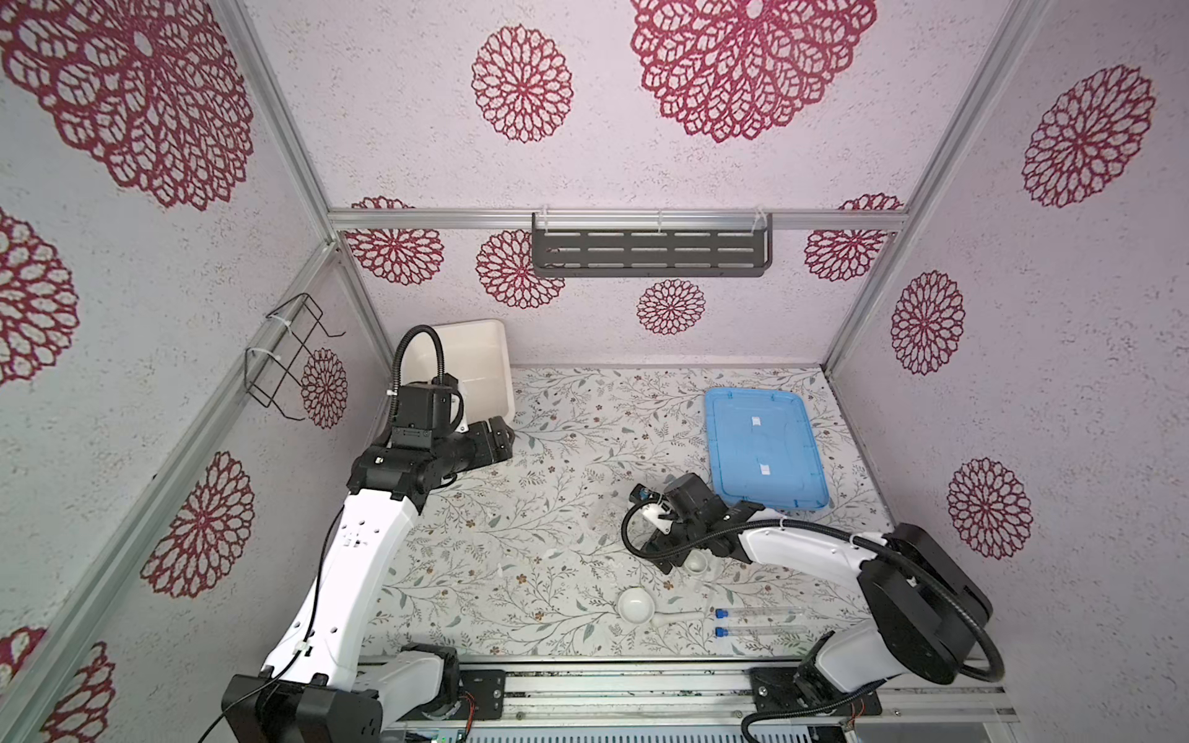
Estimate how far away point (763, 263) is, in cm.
95.0
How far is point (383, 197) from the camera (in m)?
0.93
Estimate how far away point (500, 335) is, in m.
1.08
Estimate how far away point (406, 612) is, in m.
0.84
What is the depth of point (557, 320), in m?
1.17
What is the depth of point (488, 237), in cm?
100.2
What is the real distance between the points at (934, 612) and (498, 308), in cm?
100.1
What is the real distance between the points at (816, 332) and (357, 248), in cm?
112.9
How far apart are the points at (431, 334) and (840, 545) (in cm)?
56.9
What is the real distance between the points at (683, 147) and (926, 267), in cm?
55.0
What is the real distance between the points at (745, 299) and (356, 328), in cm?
95.4
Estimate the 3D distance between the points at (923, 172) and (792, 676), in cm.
96.0
